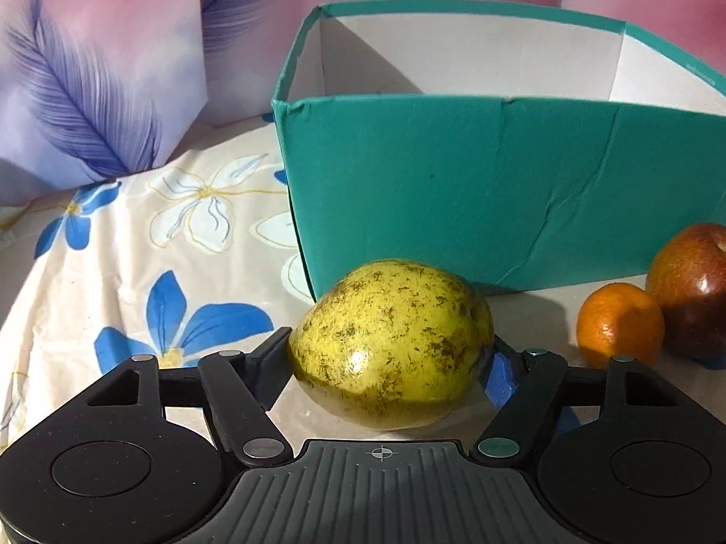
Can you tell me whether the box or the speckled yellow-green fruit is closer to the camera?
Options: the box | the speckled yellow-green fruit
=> the speckled yellow-green fruit
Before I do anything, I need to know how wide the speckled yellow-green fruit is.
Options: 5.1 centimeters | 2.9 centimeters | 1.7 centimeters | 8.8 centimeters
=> 5.1 centimeters
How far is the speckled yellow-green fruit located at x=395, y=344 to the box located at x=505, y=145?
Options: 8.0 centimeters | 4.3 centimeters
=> 8.0 centimeters
